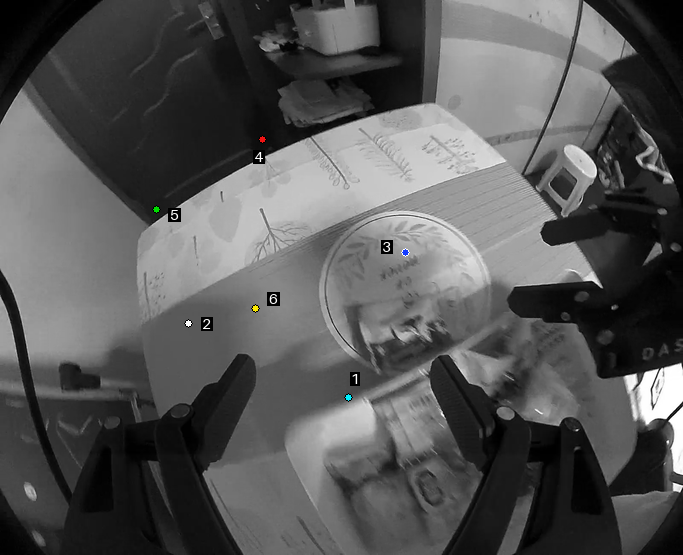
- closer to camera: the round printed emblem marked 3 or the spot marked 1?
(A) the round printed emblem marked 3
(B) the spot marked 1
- (B) the spot marked 1
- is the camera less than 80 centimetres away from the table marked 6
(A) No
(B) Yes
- (B) Yes
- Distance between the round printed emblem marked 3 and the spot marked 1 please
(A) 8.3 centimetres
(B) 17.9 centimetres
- (B) 17.9 centimetres
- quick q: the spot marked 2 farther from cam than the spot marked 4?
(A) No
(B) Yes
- (A) No
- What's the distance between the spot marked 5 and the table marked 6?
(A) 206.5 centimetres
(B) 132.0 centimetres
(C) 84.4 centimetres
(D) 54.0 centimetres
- (B) 132.0 centimetres
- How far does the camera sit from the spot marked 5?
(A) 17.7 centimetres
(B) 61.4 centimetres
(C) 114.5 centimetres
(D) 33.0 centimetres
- (C) 114.5 centimetres
